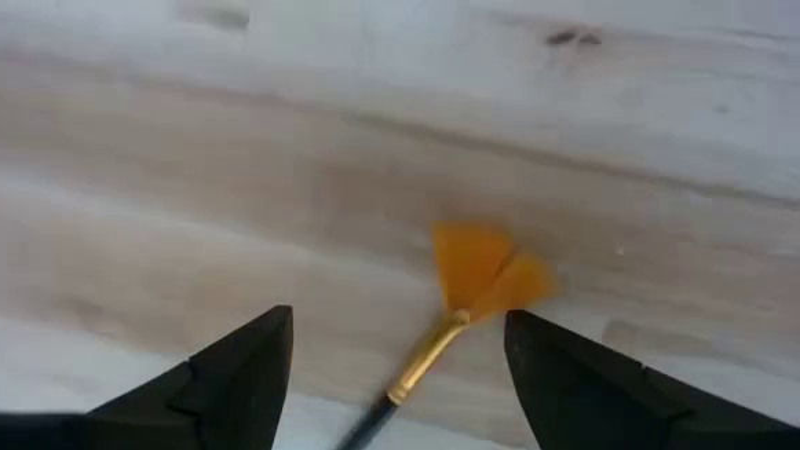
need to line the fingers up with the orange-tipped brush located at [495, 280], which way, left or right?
Right for the orange-tipped brush located at [495, 280].

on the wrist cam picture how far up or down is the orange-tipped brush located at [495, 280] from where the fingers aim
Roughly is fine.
About 1 cm up.

